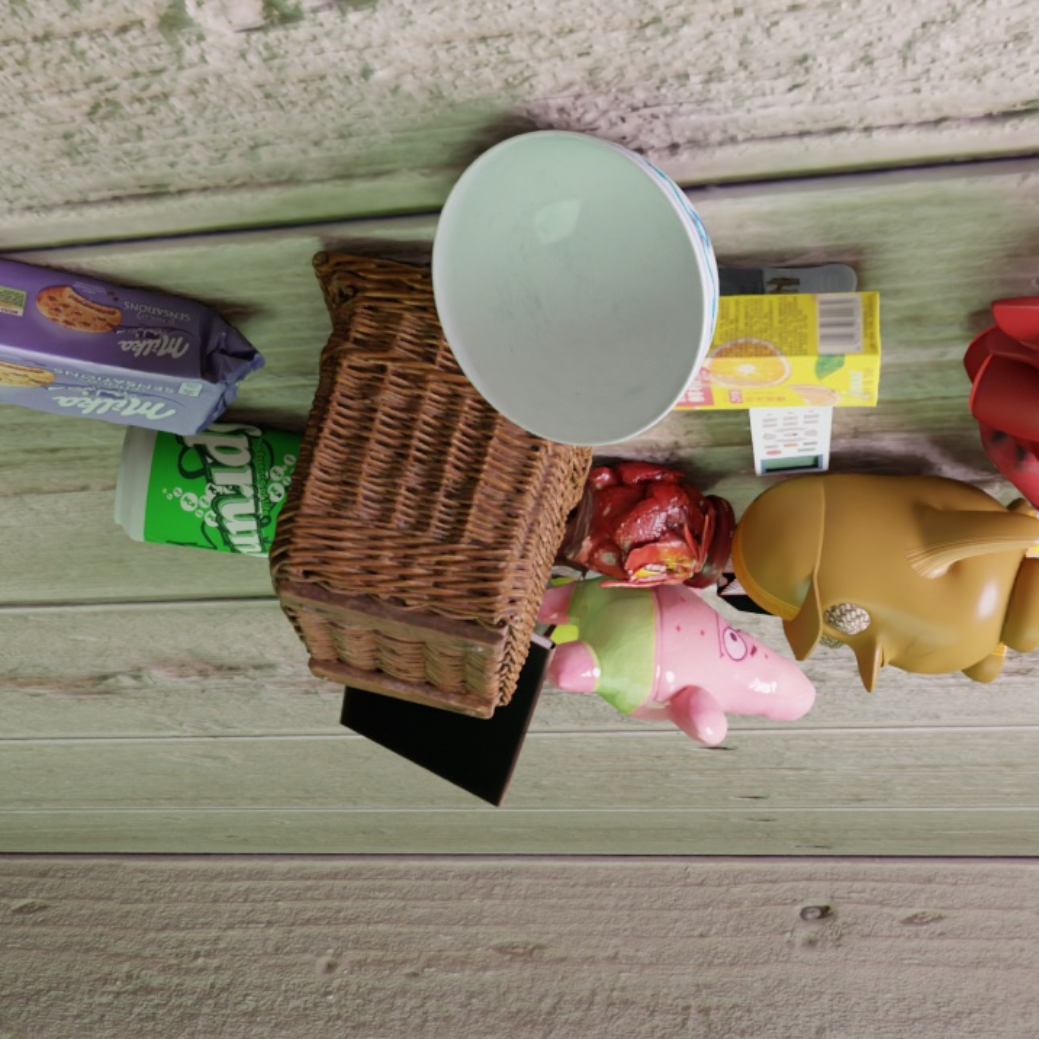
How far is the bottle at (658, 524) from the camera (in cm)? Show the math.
Opposite edges: (570, 524), (736, 524)
Real size: about 11.7 cm
Size in pixels = 736 - 570 = 166 px
Focal length: about 1330 px
Depth = focal length * real size / size in pixels = 1330 * 11.7 / 166 = 93.7 cm
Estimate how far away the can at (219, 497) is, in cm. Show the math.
Opposite edges: (116, 486), (289, 486)
Real size: about 11.7 cm
Size in pixels = 289 - 116 = 173 px
Depth = focal length * real size / size in pixels = 1330 * 11.7 / 173 = 89.9 cm
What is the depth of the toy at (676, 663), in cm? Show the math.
Opposite edges: (542, 602), (813, 707)
Real size: about 21.9 cm
Size in pixels = sqrt((813 - 542)^2 + (707 - 602)^2) = 291 px
Depth = focal length * real size / size in pixels = 1330 * 21.9 / 291 = 100.1 cm
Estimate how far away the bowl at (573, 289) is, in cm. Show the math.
Opposite edges: (577, 132), (577, 447)
Real size: about 15.0 cm
Size in pixels = 447 - 132 = 315 px
Depth = focal length * real size / size in pixels = 1330 * 15.0 / 315 = 63.3 cm
